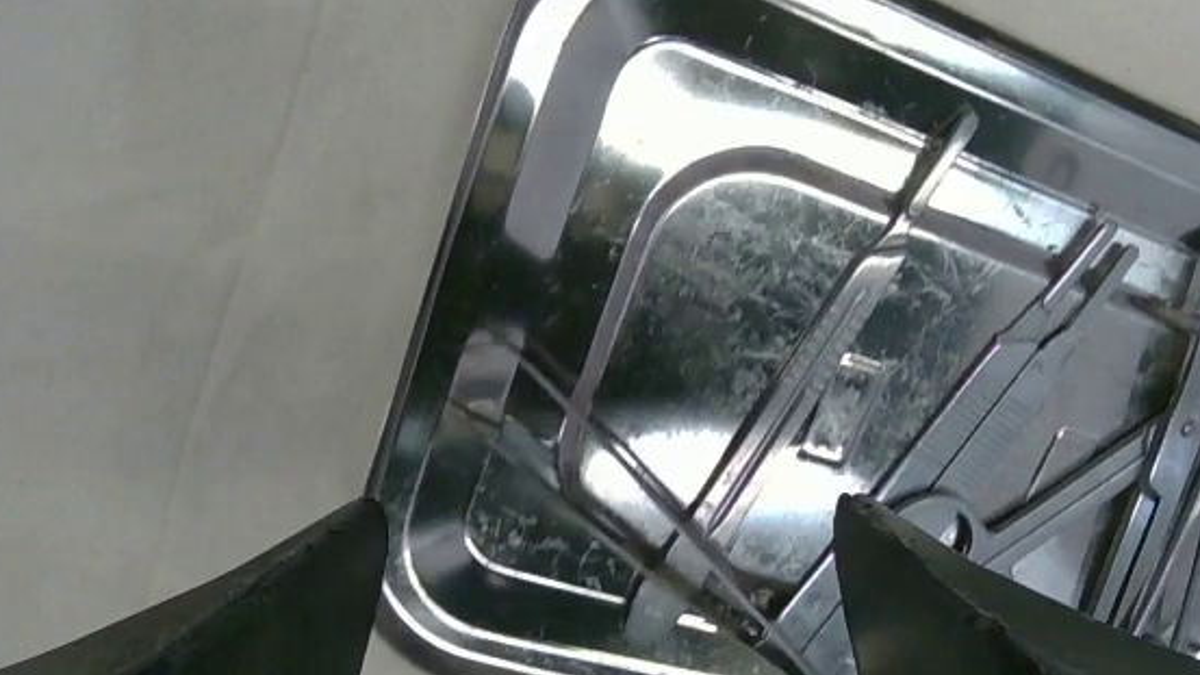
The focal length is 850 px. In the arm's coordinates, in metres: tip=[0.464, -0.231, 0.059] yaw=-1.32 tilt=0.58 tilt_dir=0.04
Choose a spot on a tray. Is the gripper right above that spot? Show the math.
Tray: at (715, 100)
Going straight down, the gripper lands at: (595, 437)
Gap right in the image ≈ 0.024 m
Gap up in the image ≈ 0.070 m
Image right, in the arm's axes = (cos(yaw), sin(yaw)) = (cos(-1.32), sin(-1.32)) = (0.248, -0.969)
Image up, in the arm's axes = (-sin(yaw), cos(yaw)) = (0.969, 0.248)
Move = gap right * image right + gap up * image up = 0.024 * (0.248, -0.969) + 0.070 * (0.969, 0.248) = (0.074, -0.006) m
Goal = tip + move = (0.464, -0.231) + (0.074, -0.006) = (0.538, -0.237) m
Length of the move = sqrt(0.074^2 + (-0.006)^2) = 0.074 m
Lined up (within 0.02 m)? 0.074 >= 0.02, so no
